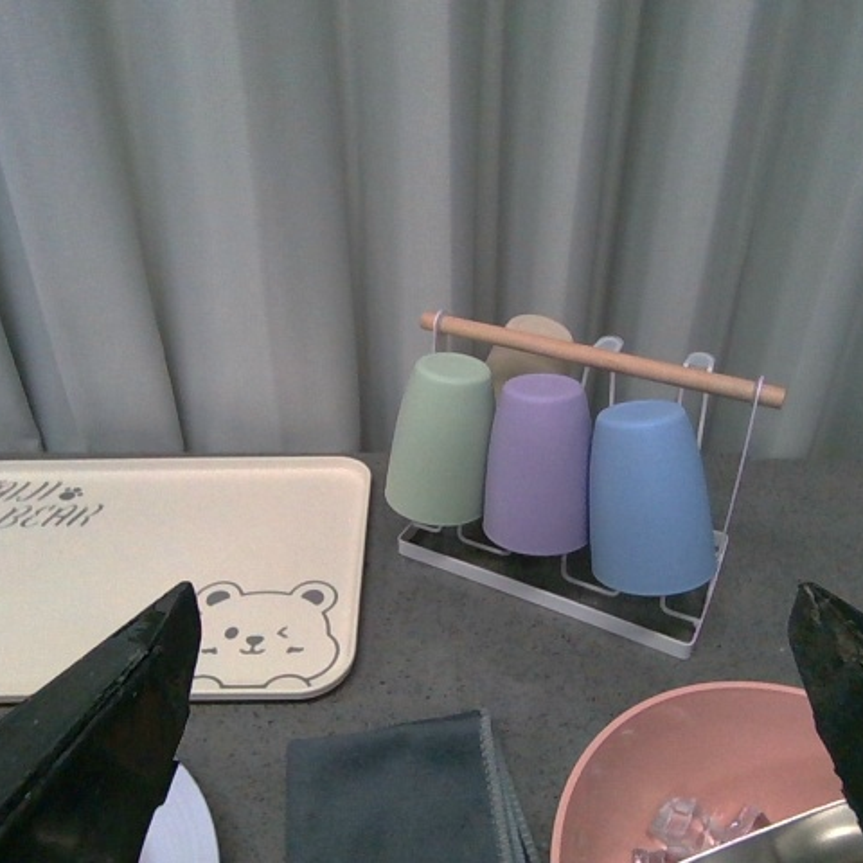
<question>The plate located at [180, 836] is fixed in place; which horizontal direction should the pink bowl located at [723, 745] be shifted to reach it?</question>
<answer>left</answer>
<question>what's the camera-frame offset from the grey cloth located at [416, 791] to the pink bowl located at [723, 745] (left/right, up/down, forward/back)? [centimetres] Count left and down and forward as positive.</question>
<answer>(-14.7, -4.1, -4.0)</answer>
